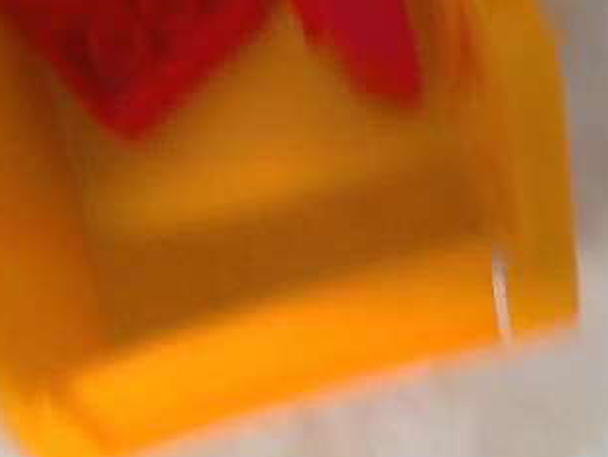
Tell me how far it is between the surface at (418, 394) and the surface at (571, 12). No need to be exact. 105 mm.
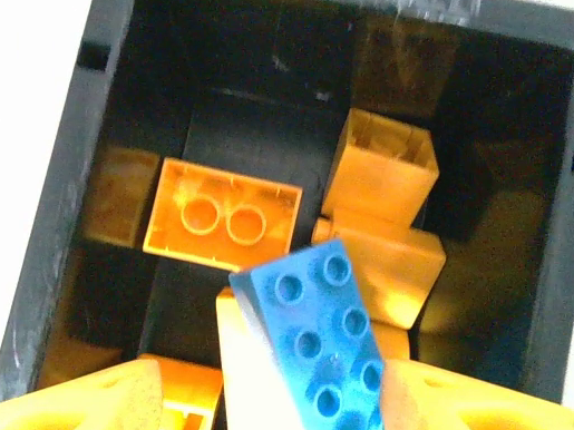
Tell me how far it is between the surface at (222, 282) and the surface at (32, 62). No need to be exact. 117 mm.
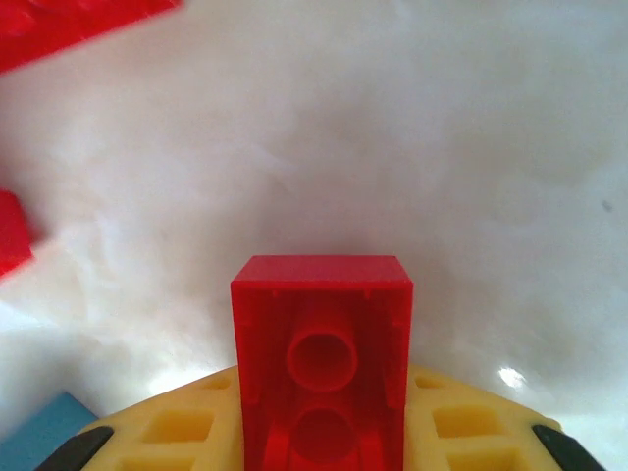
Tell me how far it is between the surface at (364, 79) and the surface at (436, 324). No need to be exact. 58 mm.
